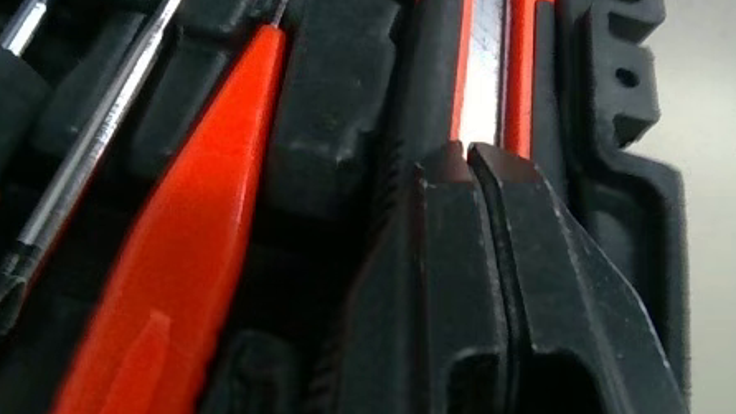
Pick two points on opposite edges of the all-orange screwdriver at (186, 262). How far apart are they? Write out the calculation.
Physical span ≈ 1.7 cm
Edge pixels: (129, 238), (236, 284)
Apparent span = √((236 - 129)² + (284 - 238)²) = 116 px
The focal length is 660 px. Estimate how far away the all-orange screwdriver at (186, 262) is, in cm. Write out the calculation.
Depth = focal length · physical span / apparent span = 660 · 1.7 / 116 = 9.7 cm
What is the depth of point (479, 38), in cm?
12.5
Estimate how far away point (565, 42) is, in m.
0.136
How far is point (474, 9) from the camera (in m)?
0.128
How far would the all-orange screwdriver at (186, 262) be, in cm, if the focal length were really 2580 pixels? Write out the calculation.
Depth = focal length · physical span / apparent span = 2580 · 1.7 / 116 = 37.8 cm
